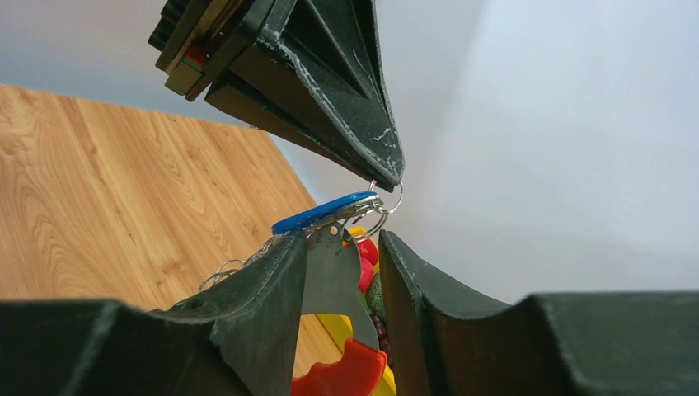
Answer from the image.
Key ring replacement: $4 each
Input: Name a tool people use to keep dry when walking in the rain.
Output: An umbrella
Input: Work out how far left or right the point at (x=330, y=281) is from the claw. (in centimetres)
Output: Left by 0.1 cm.
Input: What lateral correction lines the TCP up with the blue key at (x=326, y=217) in centimetres?
Output: Left by 0.2 cm.
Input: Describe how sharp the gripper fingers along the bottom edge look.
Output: Somewhat blurry
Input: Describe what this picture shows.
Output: Dark gripper fingers are close to a metal ring with a blue piece and other small items, with another black gripper above, a wood-grain surface and a pale wall behind.
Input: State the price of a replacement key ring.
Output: $4
